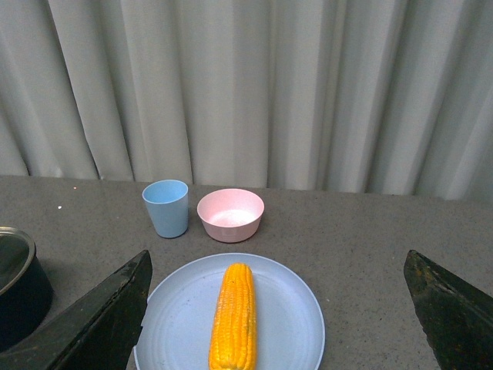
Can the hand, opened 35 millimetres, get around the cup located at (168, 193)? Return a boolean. False
